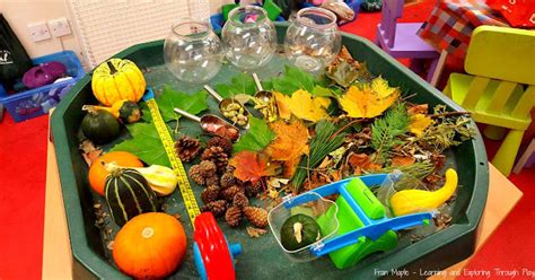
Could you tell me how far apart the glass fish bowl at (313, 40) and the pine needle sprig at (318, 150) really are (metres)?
Approximately 0.44 m.
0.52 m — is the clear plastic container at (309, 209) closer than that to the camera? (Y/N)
N.
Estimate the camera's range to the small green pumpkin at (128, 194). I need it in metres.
Approximately 1.19 m.
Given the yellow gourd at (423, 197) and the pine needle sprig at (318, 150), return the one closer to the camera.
The yellow gourd.
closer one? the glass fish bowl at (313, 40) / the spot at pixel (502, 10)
The glass fish bowl at (313, 40).
